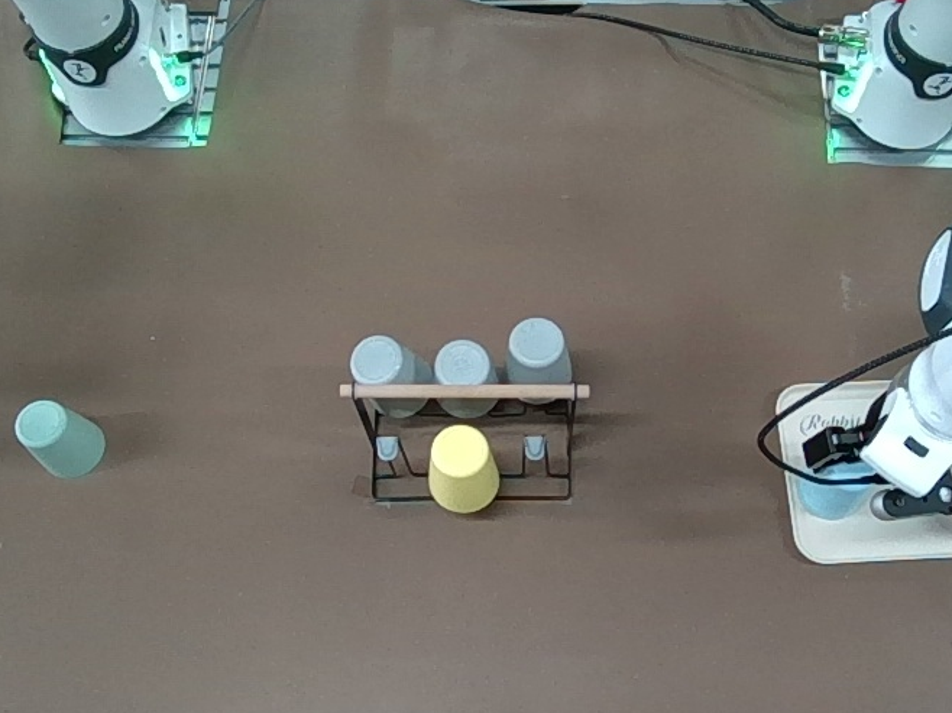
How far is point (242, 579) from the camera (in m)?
1.078
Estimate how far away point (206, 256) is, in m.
1.212
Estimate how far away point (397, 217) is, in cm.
123.2
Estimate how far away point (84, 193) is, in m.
1.246
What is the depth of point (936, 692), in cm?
103.3
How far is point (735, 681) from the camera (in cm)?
103.6
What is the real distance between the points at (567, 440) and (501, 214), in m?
0.322
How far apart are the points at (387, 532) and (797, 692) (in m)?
0.492
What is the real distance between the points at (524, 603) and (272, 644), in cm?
28.5
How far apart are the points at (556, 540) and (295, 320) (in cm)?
43.0
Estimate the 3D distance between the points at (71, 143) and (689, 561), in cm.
98.2
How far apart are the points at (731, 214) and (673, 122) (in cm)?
15.9
